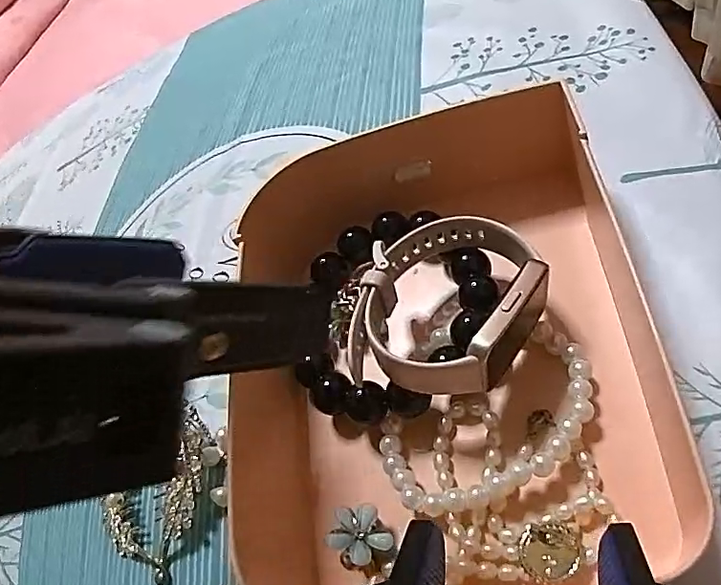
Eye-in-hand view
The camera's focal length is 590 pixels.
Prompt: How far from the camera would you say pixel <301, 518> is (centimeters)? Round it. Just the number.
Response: 19

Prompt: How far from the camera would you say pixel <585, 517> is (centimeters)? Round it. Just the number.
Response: 16

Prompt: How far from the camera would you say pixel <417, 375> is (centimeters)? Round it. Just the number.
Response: 17

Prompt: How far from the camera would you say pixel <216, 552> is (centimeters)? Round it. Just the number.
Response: 21

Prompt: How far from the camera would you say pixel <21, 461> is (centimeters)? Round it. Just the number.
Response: 6

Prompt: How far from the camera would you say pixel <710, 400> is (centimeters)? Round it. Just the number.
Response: 16

